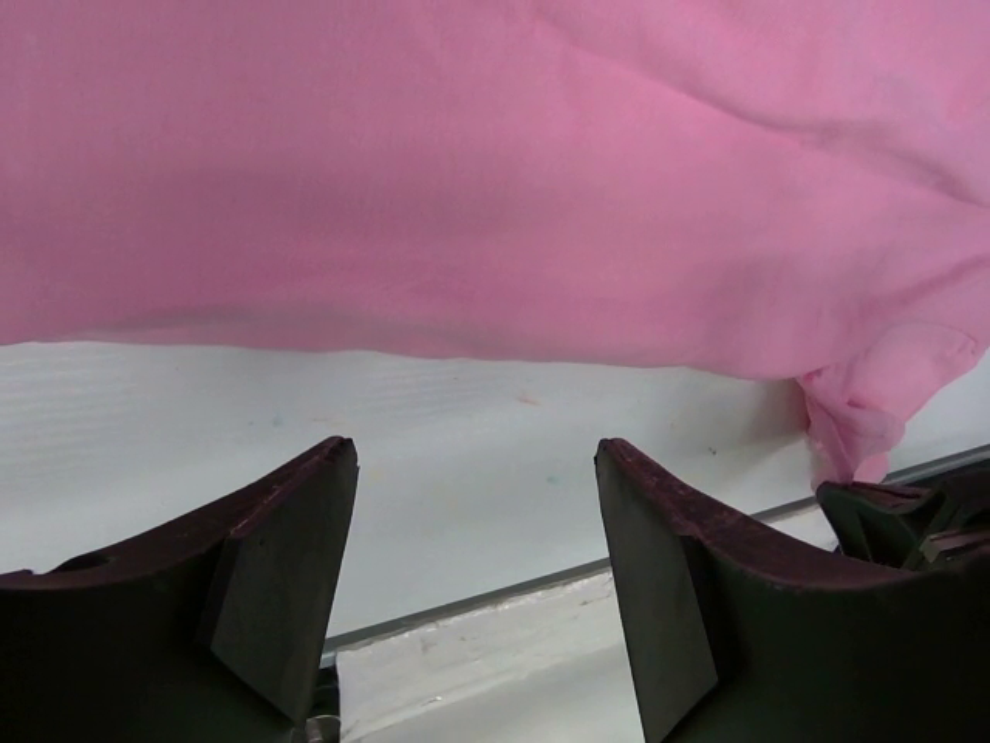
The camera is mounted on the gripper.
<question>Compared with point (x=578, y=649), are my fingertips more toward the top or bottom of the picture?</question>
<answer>top</answer>
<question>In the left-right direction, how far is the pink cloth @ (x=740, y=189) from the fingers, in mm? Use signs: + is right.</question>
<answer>104</answer>
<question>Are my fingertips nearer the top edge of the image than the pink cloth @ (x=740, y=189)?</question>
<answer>no</answer>
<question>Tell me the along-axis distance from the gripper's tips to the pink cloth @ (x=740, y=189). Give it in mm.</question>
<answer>132</answer>
